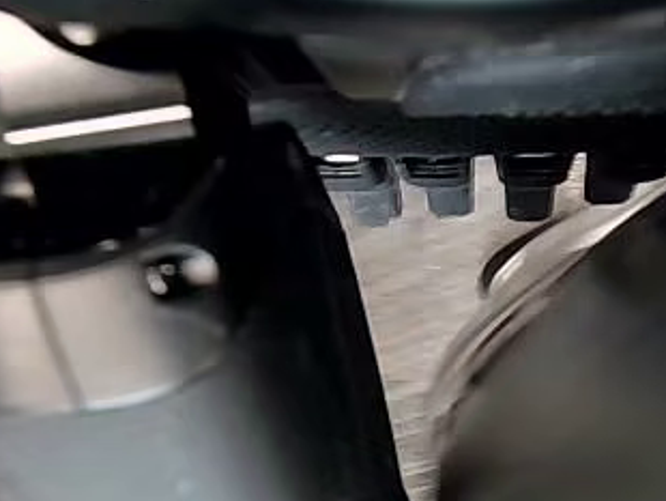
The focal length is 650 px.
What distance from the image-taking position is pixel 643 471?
0.235 ft

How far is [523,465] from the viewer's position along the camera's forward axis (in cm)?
8.7

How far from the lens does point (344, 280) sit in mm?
69

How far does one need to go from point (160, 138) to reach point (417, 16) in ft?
0.073

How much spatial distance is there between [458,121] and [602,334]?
0.037 metres

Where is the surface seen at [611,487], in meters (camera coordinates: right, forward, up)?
(0.034, 0.074, -0.029)

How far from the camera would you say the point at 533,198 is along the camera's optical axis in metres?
0.130

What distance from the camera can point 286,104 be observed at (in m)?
0.076

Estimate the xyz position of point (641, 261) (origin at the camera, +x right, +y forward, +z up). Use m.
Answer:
(0.047, 0.095, -0.001)

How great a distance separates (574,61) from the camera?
0.053 metres

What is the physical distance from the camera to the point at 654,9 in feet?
0.152

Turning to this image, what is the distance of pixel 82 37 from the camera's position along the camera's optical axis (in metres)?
0.057

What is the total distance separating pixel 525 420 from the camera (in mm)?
92

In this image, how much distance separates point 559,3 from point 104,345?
0.131 feet

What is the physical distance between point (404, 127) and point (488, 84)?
0.030 meters

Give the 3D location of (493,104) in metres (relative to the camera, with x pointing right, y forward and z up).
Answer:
(0.015, 0.063, 0.014)
